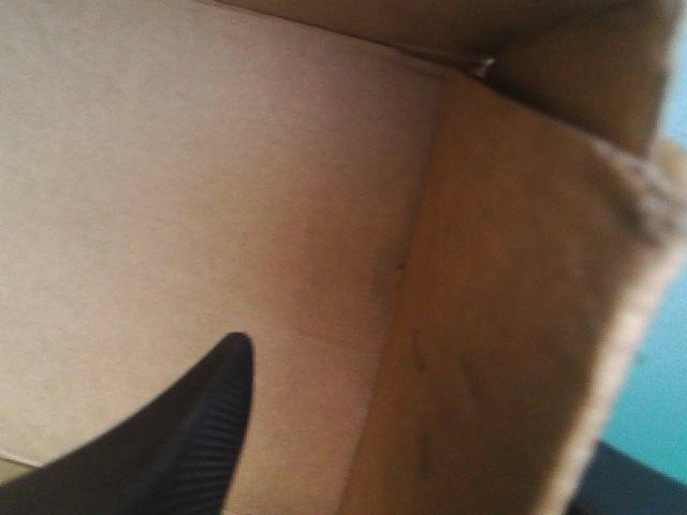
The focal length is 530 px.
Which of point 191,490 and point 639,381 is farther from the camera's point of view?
point 639,381

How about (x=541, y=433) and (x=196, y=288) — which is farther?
(x=196, y=288)

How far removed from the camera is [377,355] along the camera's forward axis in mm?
173

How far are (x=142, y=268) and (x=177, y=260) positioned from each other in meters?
0.012

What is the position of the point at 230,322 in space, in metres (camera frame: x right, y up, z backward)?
(-0.037, -0.029, -0.173)

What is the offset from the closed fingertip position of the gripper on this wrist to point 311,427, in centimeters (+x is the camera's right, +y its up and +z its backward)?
(-1.2, -3.4, -5.9)

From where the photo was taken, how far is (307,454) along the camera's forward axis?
18.4cm

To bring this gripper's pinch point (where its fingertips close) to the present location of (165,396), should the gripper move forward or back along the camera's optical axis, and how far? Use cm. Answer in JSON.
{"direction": "back", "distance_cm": 3.2}

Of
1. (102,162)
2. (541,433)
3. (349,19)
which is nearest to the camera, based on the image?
(541,433)

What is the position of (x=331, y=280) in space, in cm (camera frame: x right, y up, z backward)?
(-0.4, -1.5, -16.8)

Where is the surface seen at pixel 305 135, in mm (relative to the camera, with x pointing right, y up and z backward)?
(-11, 29, -157)

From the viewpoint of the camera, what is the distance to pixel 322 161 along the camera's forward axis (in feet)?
0.521

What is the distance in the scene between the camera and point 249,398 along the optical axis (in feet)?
0.389

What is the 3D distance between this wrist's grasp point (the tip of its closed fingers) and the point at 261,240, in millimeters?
59

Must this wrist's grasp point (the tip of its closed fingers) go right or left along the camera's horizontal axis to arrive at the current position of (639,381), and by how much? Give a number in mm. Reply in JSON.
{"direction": "right", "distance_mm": 93}

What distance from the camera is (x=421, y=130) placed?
0.154m

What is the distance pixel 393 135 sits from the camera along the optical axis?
0.509 ft

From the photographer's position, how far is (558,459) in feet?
0.238

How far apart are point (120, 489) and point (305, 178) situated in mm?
109

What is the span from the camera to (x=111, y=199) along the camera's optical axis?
166 mm

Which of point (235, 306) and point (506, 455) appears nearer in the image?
point (506, 455)

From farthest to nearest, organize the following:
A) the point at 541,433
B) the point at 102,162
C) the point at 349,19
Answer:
the point at 102,162 → the point at 349,19 → the point at 541,433

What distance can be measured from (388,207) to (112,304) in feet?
0.312

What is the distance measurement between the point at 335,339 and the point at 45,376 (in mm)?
100

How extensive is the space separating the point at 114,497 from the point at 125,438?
0.017 meters

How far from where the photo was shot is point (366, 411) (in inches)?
6.97
